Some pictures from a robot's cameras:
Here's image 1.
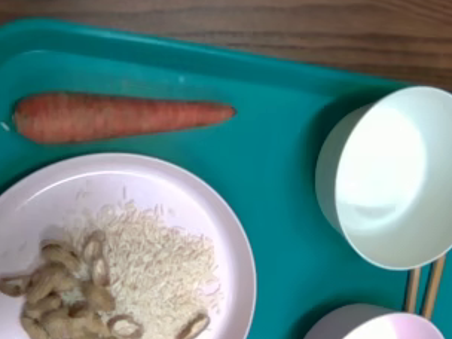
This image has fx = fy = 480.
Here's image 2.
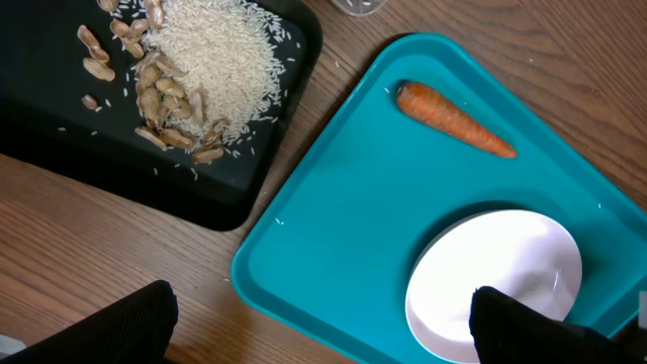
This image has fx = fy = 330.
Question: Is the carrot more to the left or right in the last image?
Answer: Right

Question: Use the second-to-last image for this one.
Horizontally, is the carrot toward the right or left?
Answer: Left

